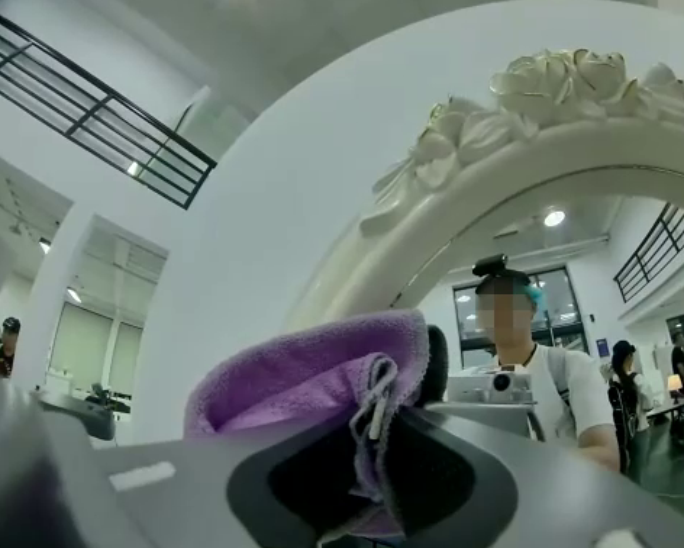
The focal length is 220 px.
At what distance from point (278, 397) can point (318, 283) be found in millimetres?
70

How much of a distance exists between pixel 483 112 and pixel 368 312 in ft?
0.464

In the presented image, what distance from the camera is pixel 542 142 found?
8.6 cm

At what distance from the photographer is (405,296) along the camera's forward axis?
0.127m

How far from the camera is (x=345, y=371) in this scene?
0.101 meters

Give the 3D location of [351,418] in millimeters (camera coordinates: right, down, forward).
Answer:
(2, 61, 82)

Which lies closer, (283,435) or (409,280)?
(283,435)

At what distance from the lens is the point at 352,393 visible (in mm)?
94

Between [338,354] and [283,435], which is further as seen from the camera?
[338,354]

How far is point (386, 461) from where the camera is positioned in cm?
8.0

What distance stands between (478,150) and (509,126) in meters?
0.025

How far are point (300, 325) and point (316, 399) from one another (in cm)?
4.8

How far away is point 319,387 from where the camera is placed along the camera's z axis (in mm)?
100

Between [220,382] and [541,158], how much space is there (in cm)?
21.4

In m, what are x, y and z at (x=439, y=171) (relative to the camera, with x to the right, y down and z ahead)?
(0.054, -0.060, 0.113)

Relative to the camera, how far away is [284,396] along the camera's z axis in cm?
10.1

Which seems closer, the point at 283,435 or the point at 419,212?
the point at 283,435

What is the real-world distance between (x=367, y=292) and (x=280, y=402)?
0.075 m

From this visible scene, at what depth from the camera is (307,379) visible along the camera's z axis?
10.5 centimetres

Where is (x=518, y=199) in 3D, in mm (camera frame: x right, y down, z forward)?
(105, -50, 106)

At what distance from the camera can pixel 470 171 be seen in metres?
0.106
